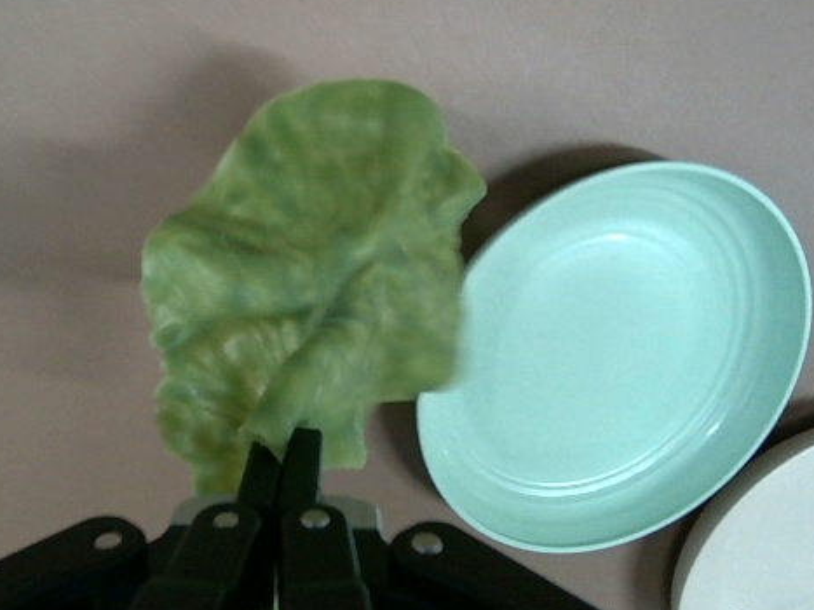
### Camera distance of the lettuce at column 309, row 279? Report lengths in meters. Use a full sentence.
Along the camera's viewing axis, the lettuce at column 309, row 279 is 0.159 metres out.

### distance the mint plate at column 621, row 349 and the lettuce at column 309, row 279
Report lengths in meters. Use a full sentence.
The 3D distance between the mint plate at column 621, row 349 and the lettuce at column 309, row 279 comes to 0.213 metres.

### Tell me how wide the lettuce at column 309, row 279 is. Report lengths in meters. Use a full sentence.
The lettuce at column 309, row 279 is approximately 0.080 metres in width.

